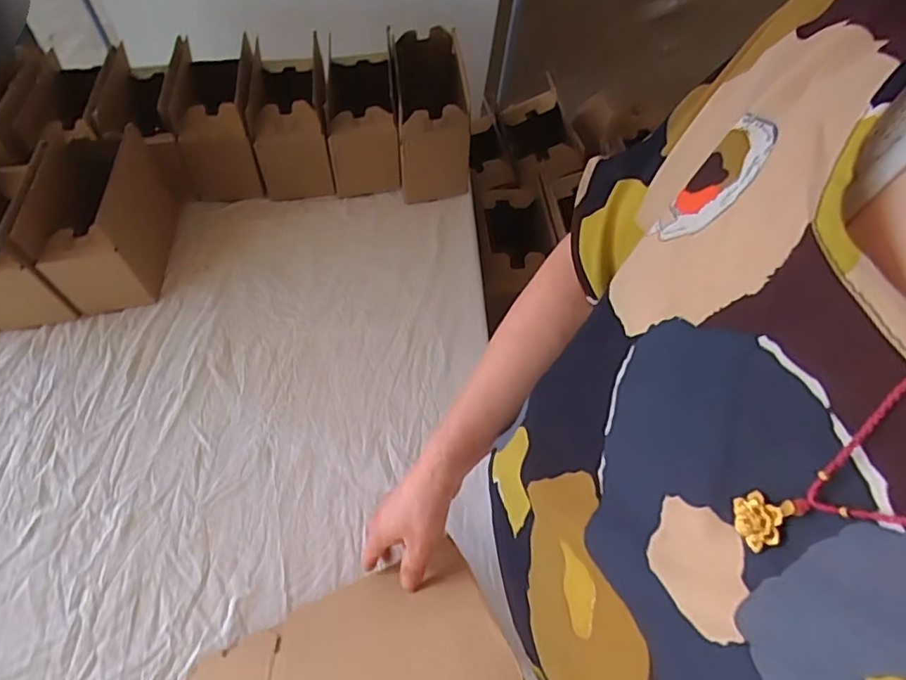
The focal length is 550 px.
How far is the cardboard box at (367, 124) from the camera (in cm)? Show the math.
Edges: (331, 36), (341, 197)
Real size ≈ 26.8 cm
Apparent size = √((341 − 331)² + (197 − 36)²) = 161 px
Distance = focal length × real size / apparent size = 550 × 26.8 / 161 = 91.6 cm
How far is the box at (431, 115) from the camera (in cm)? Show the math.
Edges: (431, 28), (443, 198)
Real size ≈ 27.5 cm
Apparent size = √((443 − 431)² + (198 − 28)²) = 170 px
Distance = focal length × real size / apparent size = 550 × 27.5 / 170 = 89.0 cm
